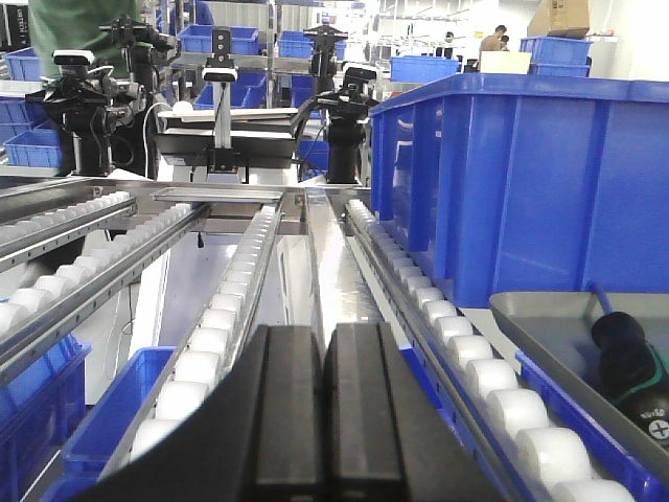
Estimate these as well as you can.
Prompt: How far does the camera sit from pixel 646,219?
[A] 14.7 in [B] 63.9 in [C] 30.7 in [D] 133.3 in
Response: [A]

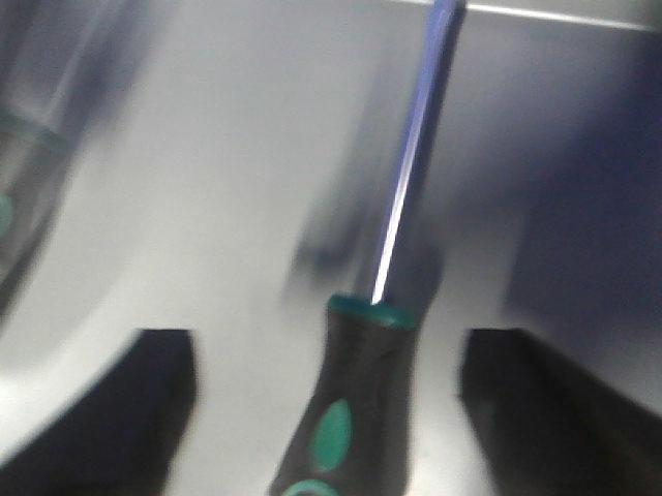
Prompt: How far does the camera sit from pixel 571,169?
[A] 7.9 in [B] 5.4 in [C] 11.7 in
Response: [B]

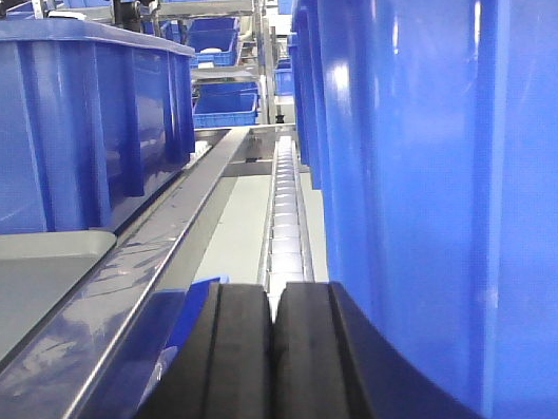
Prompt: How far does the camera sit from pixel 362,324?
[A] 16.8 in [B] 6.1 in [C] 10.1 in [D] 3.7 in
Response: [D]

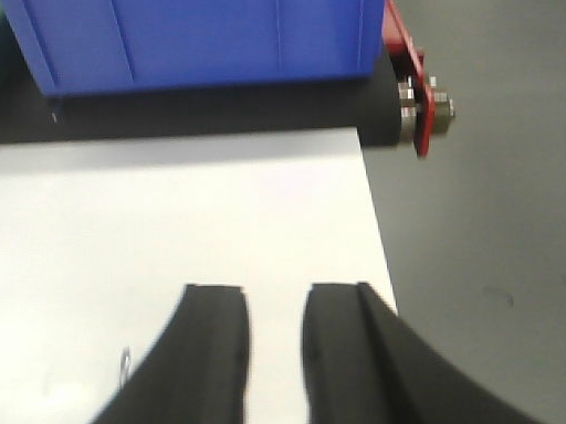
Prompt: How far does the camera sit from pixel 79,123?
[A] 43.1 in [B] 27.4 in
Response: [B]

